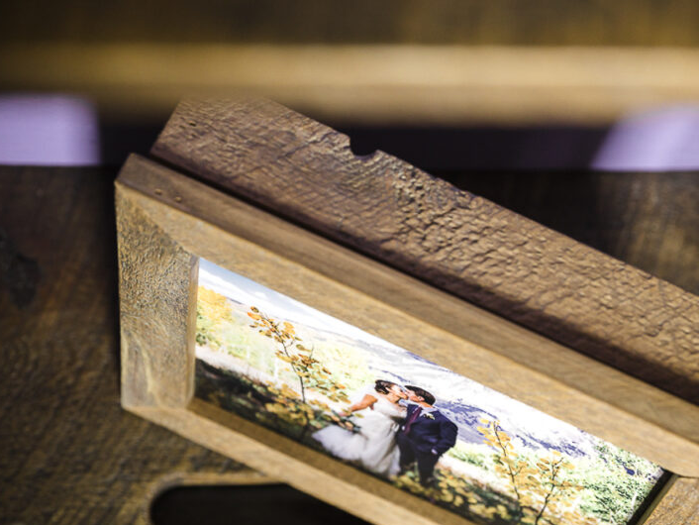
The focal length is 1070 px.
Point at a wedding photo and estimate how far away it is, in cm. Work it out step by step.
Location: (414, 422)
Edge pixels: (199, 321), (629, 523)
Span in the image = sqrt((629 - 199)**2 + (523 - 321)**2) = 475 px
Actual span ~ 16.2 cm
Distance = focal length * actual span / span in the image = 1070 * 16.2 / 475 = 36.5 cm
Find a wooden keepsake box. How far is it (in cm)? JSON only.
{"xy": [441, 365], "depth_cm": 32.0}
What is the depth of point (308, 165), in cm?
31.4
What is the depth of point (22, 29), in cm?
18.2
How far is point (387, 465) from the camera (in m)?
0.401
